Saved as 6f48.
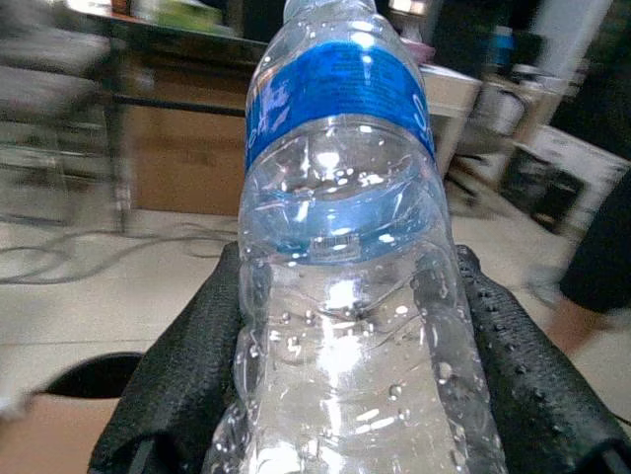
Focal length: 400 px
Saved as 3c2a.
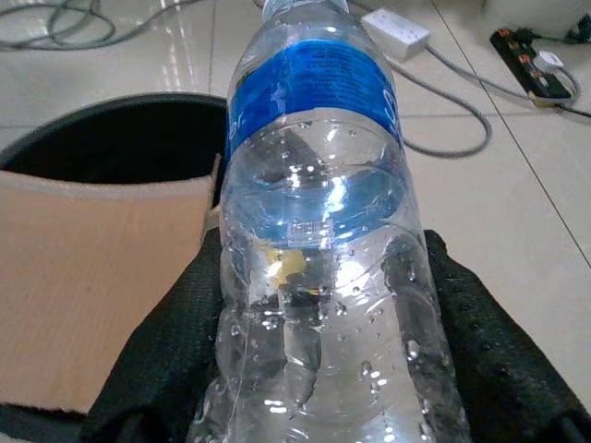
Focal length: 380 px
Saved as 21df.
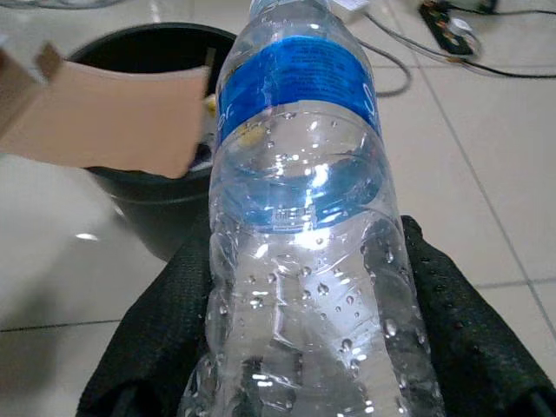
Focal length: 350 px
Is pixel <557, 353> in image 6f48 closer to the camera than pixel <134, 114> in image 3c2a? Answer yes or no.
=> Yes
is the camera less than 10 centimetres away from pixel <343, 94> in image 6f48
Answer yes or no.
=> Yes
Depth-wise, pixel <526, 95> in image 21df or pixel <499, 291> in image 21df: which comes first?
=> Pixel <499, 291> in image 21df
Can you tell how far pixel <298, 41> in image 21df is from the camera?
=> Roughly 9.4 centimetres
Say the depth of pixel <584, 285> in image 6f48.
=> Roughly 91.7 centimetres
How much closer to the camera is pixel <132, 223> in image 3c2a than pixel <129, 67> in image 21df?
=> 21.3 centimetres
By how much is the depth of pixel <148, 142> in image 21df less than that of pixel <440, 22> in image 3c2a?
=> 56.7 centimetres
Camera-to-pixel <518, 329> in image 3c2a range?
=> Roughly 6.2 centimetres
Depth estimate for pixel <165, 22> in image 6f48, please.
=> Roughly 112.2 centimetres
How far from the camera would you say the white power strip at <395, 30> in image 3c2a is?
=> Roughly 80.6 centimetres
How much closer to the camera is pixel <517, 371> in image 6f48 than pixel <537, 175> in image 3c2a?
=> 57.5 centimetres
